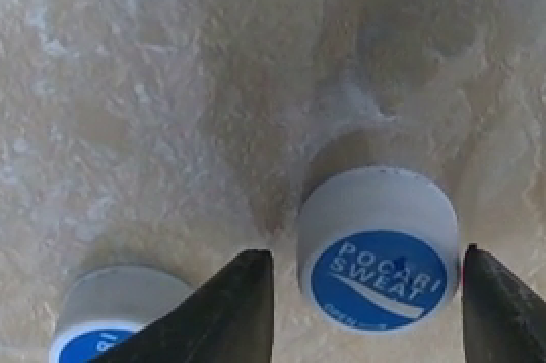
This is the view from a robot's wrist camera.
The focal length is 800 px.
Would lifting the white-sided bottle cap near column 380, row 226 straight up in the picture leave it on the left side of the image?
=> no
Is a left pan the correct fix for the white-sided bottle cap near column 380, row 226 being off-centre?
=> no
